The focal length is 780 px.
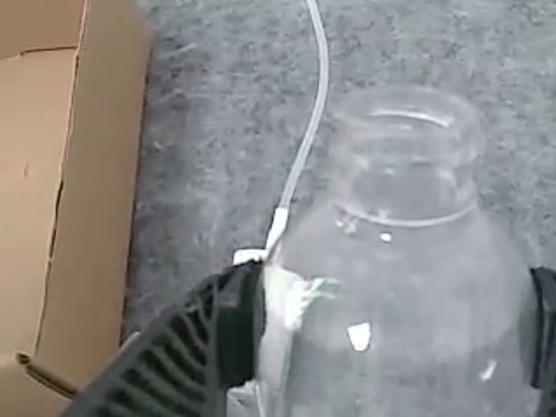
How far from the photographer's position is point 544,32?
0.281m

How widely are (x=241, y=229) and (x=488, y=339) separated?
15.3 centimetres

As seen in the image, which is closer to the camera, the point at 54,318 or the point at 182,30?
the point at 54,318

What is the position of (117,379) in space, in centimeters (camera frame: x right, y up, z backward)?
(-2.0, -2.2, -10.6)

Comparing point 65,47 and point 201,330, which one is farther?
point 65,47

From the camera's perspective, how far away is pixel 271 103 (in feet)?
0.968

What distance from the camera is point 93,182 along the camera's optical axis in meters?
0.253

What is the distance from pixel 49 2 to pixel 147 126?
58 mm

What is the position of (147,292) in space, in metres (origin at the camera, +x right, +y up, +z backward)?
(-0.042, -0.027, -0.268)

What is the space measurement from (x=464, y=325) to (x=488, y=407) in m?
0.014

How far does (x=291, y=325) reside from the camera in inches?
5.20

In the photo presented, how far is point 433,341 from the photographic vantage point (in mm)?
127

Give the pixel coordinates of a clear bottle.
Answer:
(391, 355)

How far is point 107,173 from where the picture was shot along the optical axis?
0.869ft

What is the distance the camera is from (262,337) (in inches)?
5.19

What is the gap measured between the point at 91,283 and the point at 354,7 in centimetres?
14.9

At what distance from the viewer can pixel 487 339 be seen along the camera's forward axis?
0.125 meters

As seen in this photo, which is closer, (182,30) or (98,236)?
(98,236)
